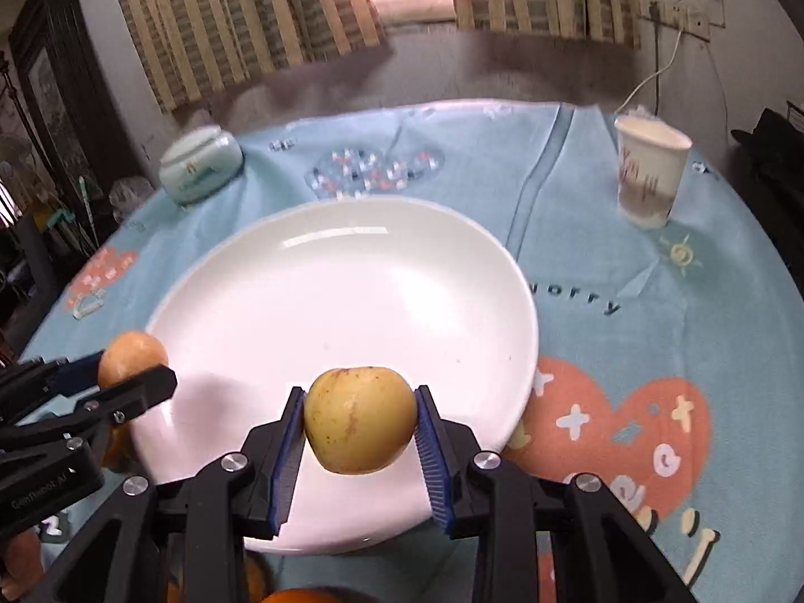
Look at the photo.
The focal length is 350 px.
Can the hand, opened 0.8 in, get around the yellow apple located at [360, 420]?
No.
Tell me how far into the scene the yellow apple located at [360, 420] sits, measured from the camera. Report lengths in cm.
About 9.5 cm from the camera.
